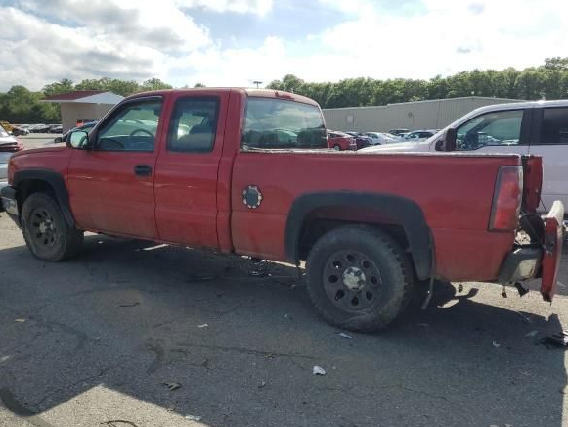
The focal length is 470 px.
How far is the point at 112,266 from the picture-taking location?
5471 millimetres

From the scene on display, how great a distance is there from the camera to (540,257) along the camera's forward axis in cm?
330

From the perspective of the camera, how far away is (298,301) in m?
4.47

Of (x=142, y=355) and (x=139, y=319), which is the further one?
(x=139, y=319)

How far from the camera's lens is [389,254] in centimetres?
347

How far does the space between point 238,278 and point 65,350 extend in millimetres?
2034

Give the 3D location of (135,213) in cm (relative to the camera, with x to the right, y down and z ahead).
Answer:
(-147, 0, 467)

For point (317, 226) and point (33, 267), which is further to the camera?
point (33, 267)

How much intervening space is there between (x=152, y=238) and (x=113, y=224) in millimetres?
544

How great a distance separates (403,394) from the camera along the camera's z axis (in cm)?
290

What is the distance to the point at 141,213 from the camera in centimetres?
462

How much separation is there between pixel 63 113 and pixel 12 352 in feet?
177

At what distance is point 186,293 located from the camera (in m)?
4.65

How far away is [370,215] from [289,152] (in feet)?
2.62

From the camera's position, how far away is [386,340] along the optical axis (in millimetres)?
3627

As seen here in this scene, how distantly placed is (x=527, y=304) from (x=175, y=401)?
337cm

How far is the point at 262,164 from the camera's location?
3.84 m

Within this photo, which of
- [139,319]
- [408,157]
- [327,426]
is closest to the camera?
[327,426]

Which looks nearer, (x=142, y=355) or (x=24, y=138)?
(x=142, y=355)

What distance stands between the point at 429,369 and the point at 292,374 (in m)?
0.93

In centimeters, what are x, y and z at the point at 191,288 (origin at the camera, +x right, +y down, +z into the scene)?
(-94, 76, 479)

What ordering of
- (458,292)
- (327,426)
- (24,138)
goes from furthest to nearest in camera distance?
(24,138)
(458,292)
(327,426)

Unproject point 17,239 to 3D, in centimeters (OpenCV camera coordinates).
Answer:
(-389, 38, 686)
